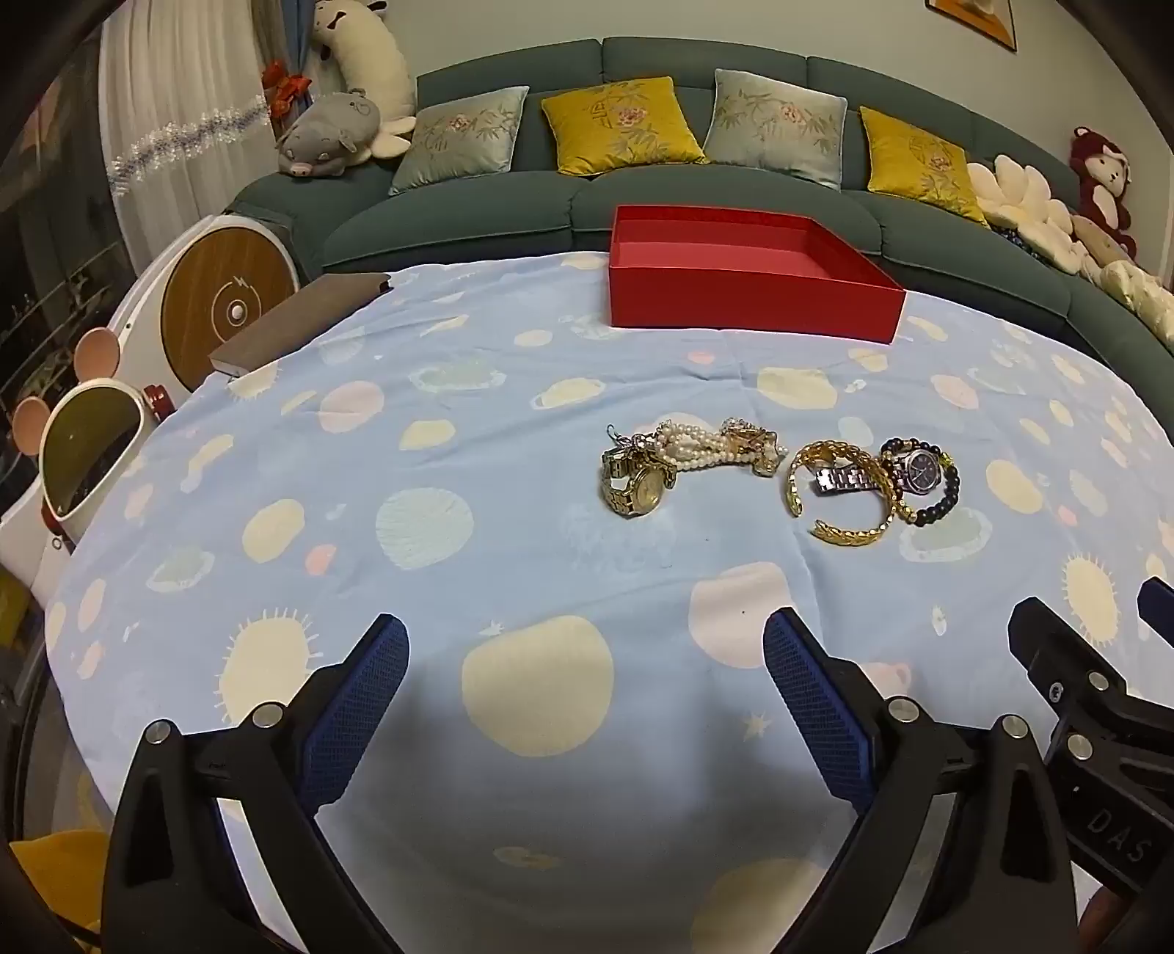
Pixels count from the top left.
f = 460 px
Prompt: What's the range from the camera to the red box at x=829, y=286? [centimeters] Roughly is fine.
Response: That's 28 cm.

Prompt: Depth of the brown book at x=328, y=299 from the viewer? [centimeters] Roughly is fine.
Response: Maybe 43 cm.

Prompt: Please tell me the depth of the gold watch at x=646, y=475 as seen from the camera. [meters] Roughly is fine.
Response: Roughly 0.20 m.

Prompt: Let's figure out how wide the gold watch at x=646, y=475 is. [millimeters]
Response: About 33 mm.

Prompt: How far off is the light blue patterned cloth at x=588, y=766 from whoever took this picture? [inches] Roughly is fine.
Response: I'd estimate 5 in.

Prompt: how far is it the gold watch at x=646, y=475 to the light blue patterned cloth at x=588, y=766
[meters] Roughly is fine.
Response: They're about 0.12 m apart.

